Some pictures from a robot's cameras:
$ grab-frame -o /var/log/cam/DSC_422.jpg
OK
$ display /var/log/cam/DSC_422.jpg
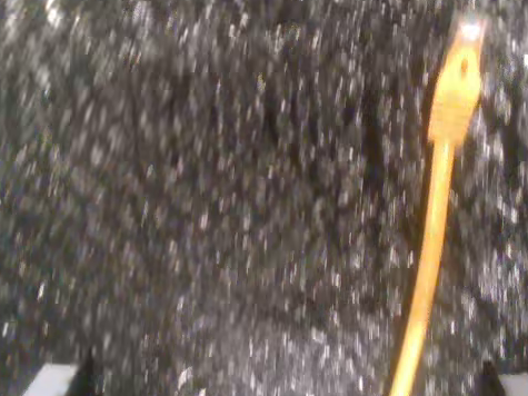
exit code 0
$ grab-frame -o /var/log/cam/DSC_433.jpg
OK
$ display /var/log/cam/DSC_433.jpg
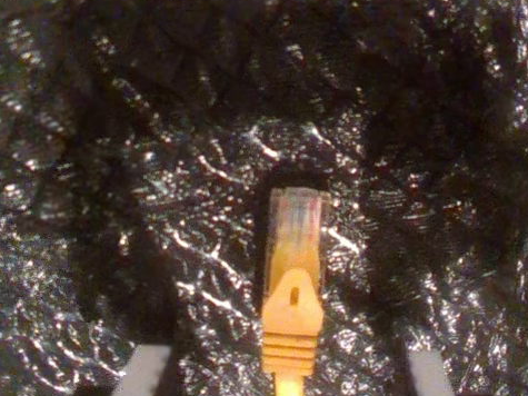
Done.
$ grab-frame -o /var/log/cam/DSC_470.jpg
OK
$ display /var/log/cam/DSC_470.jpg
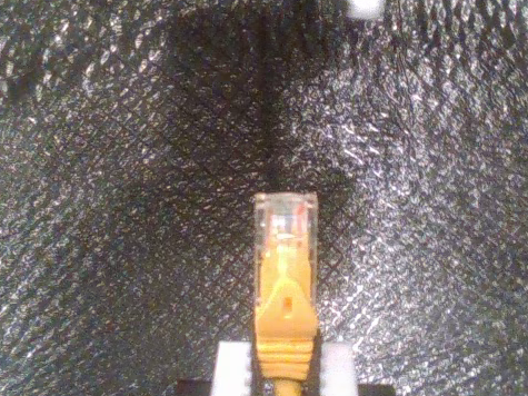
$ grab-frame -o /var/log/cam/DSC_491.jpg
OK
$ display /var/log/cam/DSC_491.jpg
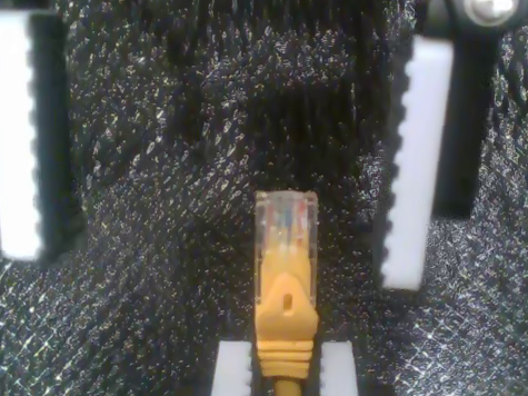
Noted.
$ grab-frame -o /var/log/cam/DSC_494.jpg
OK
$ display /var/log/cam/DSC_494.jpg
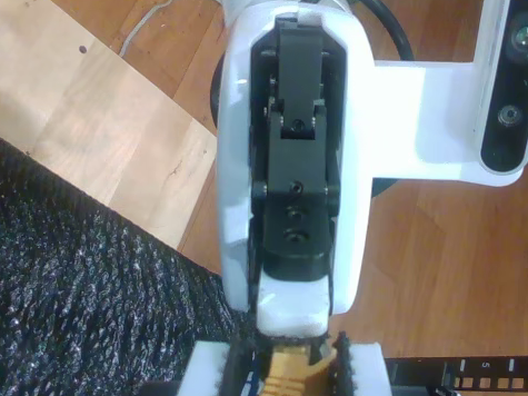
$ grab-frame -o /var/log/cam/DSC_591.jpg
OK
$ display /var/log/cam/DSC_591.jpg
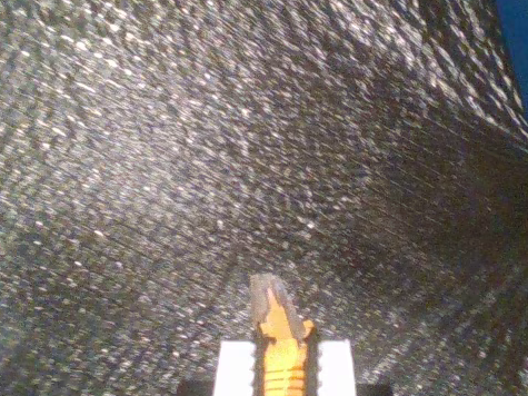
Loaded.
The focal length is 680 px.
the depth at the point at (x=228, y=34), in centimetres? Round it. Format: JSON {"answer_cm": 38}
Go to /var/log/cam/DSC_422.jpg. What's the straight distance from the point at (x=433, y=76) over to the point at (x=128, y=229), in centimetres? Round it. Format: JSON {"answer_cm": 11}
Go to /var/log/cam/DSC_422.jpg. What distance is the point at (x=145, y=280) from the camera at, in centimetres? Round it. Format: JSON {"answer_cm": 23}
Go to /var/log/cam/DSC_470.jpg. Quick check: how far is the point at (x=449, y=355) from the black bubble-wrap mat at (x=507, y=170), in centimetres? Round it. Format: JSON {"answer_cm": 10}
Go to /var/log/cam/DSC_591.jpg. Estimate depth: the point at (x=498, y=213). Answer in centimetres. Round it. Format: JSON {"answer_cm": 39}
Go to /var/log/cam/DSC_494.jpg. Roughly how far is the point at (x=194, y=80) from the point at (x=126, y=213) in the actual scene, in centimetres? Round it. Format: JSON {"answer_cm": 138}
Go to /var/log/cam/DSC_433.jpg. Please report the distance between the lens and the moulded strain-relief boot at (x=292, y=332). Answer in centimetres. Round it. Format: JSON {"answer_cm": 13}
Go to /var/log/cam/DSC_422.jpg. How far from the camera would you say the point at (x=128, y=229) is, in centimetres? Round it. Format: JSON {"answer_cm": 22}
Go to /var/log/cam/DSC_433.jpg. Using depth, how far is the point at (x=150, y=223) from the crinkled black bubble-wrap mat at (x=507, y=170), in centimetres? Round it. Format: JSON {"answer_cm": 8}
